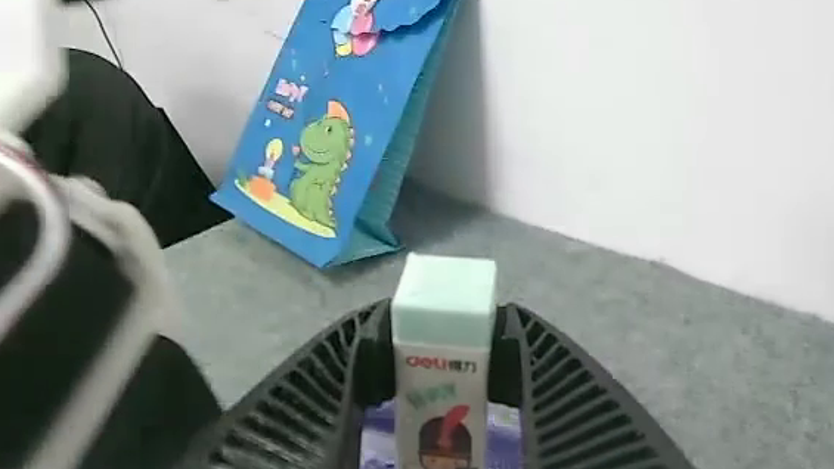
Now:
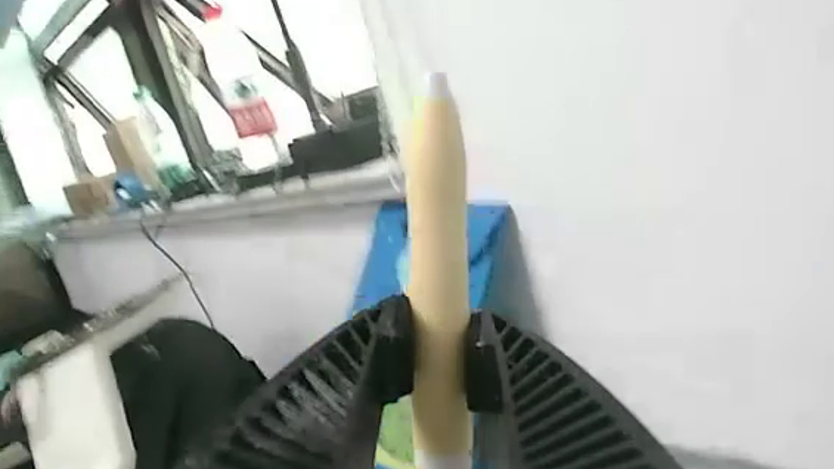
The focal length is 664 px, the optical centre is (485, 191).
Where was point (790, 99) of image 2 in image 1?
out of view
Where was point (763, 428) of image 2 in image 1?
[694, 239]
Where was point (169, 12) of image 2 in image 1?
out of view
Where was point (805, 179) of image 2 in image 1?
out of view
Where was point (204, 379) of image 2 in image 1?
[105, 117]
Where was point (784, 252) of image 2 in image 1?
[773, 55]
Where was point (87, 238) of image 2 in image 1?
out of view
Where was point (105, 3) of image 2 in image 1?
out of view
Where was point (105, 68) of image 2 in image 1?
out of view
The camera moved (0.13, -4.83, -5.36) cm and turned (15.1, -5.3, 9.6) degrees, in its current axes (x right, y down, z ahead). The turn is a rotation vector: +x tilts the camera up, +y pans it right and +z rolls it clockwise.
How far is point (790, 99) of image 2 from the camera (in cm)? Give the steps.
In image 1: out of view, so can't triangulate
Estimated depth ≈ 41.0 cm
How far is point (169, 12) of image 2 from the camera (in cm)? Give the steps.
In image 1: out of view, so can't triangulate
Estimated depth ≈ 136.6 cm
